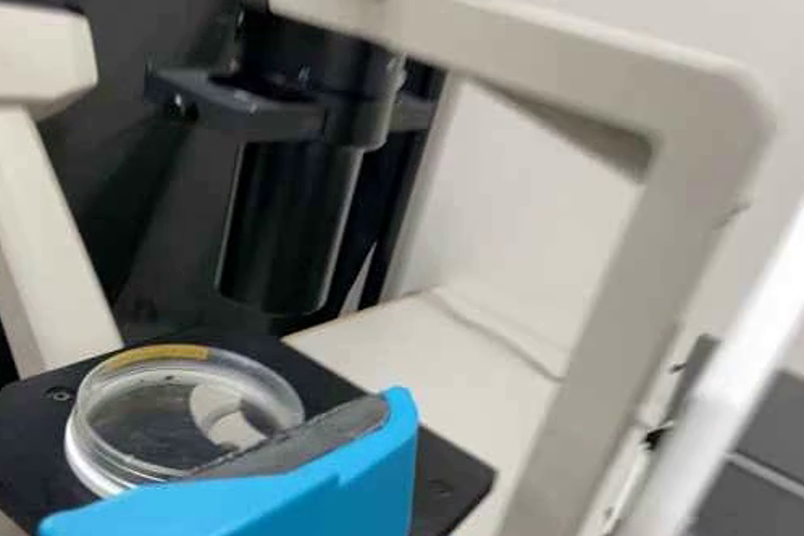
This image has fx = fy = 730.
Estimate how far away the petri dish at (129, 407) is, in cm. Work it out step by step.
Actual size ≈ 8.9 cm
Edge pixels: (63, 442), (277, 374)
Size in the image = √((277 - 63)² + (442 - 374)²) = 225 px
Depth = focal length · actual size / size in the image = 730 · 8.9 / 225 = 28.9 cm
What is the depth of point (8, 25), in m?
0.328
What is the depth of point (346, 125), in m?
0.267
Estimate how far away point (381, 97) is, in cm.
27.2
